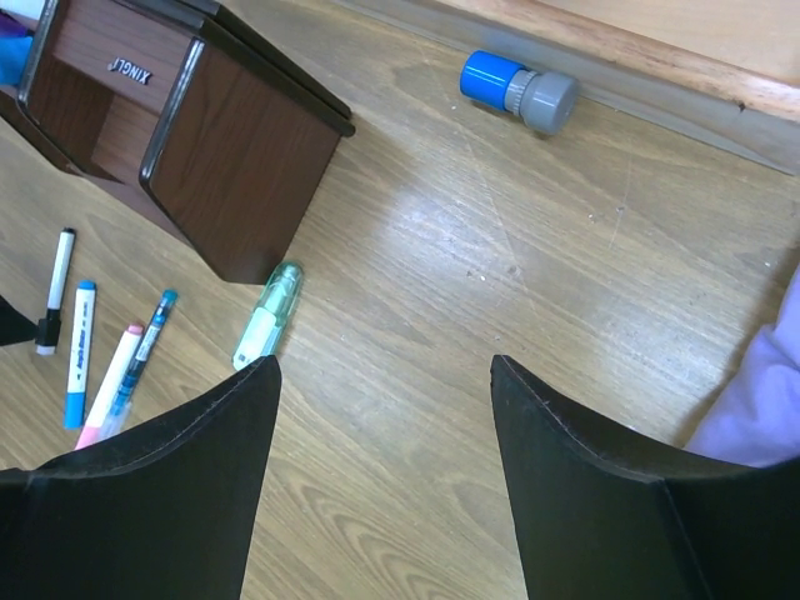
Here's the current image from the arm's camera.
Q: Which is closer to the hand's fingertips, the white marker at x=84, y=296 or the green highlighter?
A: The green highlighter.
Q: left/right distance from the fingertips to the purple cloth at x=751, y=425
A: Right 6.9 in.
